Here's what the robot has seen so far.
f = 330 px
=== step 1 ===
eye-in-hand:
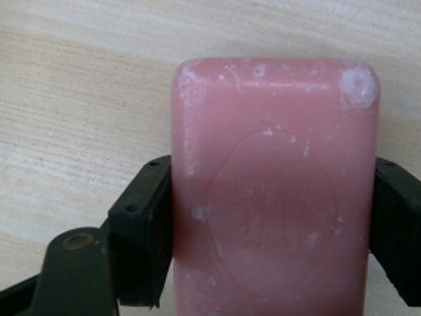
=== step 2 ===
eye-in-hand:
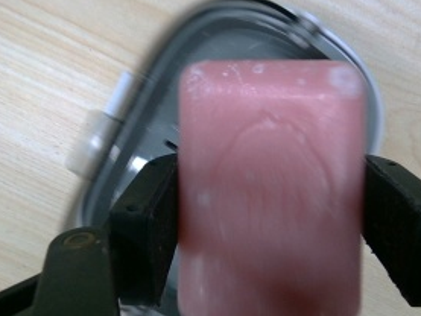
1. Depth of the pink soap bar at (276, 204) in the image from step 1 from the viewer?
2.9 inches.
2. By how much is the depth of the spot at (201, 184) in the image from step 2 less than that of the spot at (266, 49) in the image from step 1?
1.4 inches.
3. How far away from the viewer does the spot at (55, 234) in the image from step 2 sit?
7.3 inches.
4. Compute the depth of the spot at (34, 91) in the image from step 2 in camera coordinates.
6.7 inches.
